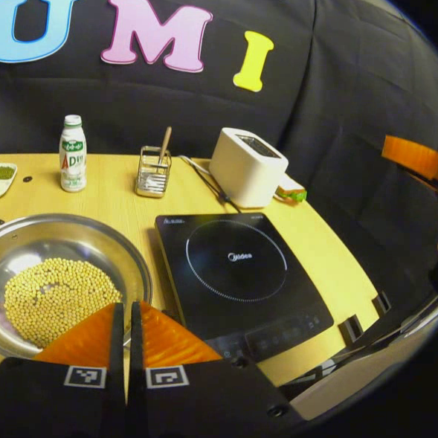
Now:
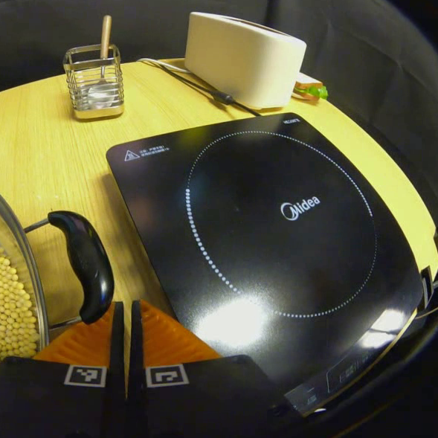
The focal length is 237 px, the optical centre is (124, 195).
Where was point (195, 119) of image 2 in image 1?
[203, 208]
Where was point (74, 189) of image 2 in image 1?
[132, 231]
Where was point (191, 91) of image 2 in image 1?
[206, 189]
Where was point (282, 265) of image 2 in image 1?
[220, 275]
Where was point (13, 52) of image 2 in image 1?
[100, 128]
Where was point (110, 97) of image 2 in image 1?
[158, 186]
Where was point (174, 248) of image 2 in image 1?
[176, 258]
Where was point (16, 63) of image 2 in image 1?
[100, 137]
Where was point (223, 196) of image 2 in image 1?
[201, 245]
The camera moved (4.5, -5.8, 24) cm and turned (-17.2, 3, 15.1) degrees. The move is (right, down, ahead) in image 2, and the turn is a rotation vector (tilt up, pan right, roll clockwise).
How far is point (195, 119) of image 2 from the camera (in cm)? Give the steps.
Same point in image 1: (203, 208)
Lens distortion: too large to triangulate
Depth ≈ 31.1 cm
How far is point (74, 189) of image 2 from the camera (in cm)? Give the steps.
Same point in image 1: (132, 231)
Lens distortion: too large to triangulate
Depth ≈ 24.6 cm
